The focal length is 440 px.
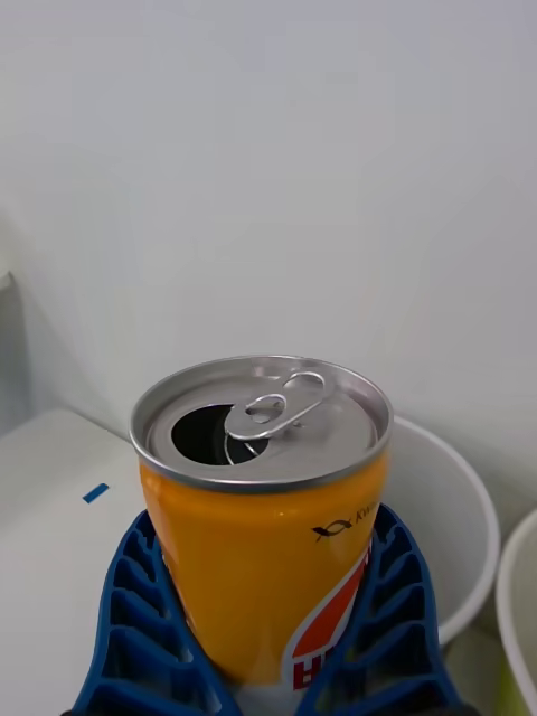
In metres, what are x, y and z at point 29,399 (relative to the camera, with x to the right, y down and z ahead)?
(-0.474, 0.078, 0.884)

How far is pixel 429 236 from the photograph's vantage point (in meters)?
0.30

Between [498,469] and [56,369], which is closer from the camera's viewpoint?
[498,469]

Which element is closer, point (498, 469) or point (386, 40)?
point (386, 40)

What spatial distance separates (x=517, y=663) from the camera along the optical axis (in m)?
0.19

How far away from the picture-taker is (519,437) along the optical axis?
31.3 centimetres

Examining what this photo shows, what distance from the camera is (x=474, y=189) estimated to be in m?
0.27

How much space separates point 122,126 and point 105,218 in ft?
0.36

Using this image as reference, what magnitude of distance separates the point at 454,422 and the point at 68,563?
0.48 m

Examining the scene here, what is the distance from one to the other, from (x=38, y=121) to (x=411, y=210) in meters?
0.42

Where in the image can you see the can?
(263, 559)

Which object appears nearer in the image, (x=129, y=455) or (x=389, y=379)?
(x=389, y=379)

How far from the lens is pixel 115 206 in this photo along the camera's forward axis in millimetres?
474

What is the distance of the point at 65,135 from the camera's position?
46.5cm

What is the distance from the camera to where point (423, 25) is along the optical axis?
250 millimetres

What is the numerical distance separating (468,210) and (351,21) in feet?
0.45

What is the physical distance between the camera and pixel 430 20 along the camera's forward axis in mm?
248

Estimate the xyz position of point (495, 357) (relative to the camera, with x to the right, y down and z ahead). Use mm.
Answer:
(157, -3, 298)
